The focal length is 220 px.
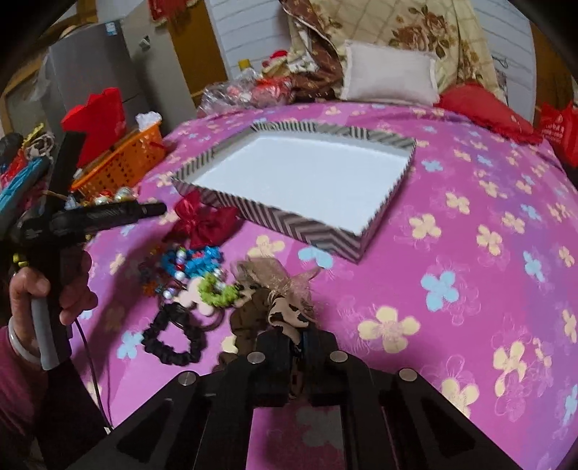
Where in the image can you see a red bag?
[560, 129]

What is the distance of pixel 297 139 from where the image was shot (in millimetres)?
387

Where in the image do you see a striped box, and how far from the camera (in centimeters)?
(314, 231), 19.1 centimeters

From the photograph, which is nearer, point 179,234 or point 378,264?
point 378,264

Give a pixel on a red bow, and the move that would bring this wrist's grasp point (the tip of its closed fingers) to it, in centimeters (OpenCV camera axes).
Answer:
(202,220), offset (-10.3, -7.8, 11.3)

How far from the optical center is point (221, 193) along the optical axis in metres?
0.243

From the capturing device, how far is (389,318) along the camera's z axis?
15.3 cm

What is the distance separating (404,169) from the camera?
0.752ft

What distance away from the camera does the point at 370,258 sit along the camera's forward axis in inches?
7.57

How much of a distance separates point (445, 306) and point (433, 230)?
0.287 feet

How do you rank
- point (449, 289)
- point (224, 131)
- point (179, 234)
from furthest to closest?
1. point (224, 131)
2. point (179, 234)
3. point (449, 289)

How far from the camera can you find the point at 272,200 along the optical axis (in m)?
0.274

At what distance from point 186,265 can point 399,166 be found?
306mm

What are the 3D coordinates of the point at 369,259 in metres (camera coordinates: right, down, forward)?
(0.071, 0.002, 0.192)

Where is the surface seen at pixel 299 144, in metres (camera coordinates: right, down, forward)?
(0.015, -0.205, 0.371)

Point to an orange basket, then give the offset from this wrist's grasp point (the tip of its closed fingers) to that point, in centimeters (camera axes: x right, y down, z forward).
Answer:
(123, 159), offset (-44.1, -29.2, 29.2)

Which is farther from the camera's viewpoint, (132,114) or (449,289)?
(132,114)

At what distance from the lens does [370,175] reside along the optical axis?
27.4 cm

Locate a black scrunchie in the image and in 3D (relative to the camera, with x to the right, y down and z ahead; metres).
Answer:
(173, 340), at (-0.108, 0.076, 0.175)

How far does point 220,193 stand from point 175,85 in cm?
159.8

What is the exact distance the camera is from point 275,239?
23.1 centimetres

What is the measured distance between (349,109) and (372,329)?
1.873 feet
